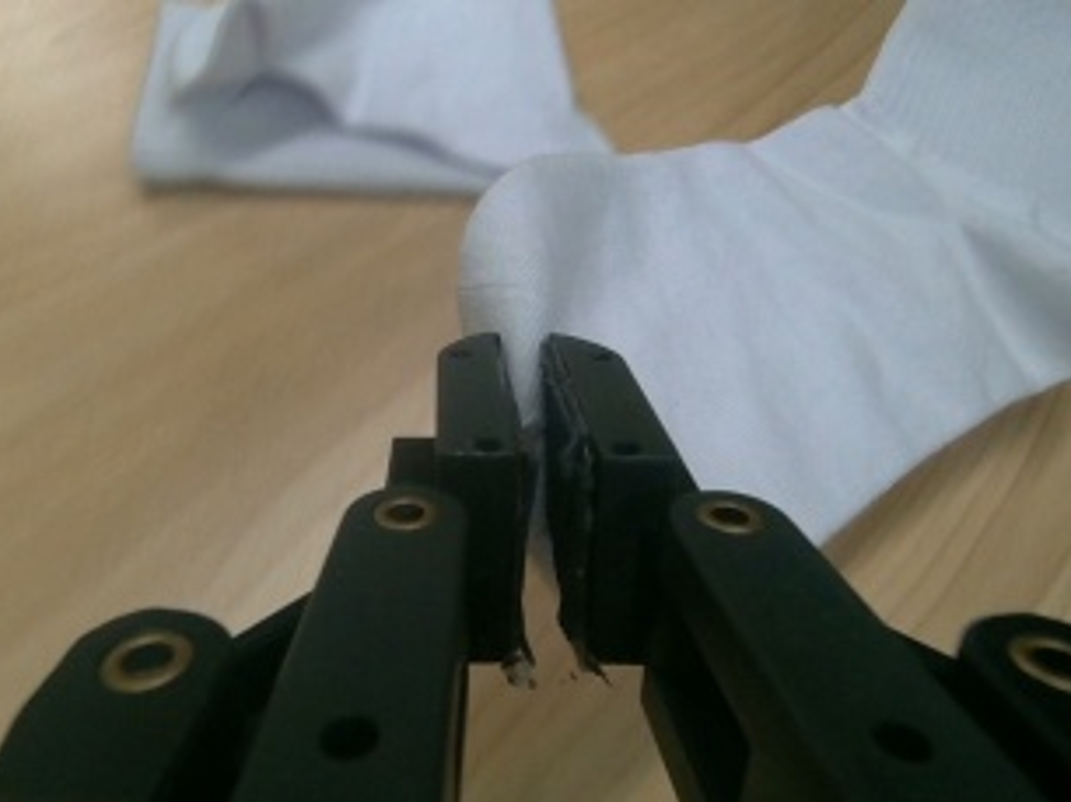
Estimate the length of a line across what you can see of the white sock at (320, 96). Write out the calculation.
Real size ≈ 12.2 cm
Edge pixels: (145, 96), (572, 96)
Apparent size = 572 - 145 = 427 px
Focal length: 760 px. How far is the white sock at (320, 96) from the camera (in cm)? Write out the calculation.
Distance from the camera = focal length × real size / apparent size = 760 × 12.2 / 427 = 21.7 cm
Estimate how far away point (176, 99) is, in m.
0.210
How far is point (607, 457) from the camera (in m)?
0.080
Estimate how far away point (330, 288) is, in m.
0.198
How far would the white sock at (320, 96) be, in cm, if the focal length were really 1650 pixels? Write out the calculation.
Distance from the camera = focal length × real size / apparent size = 1650 × 12.2 / 427 = 47.1 cm
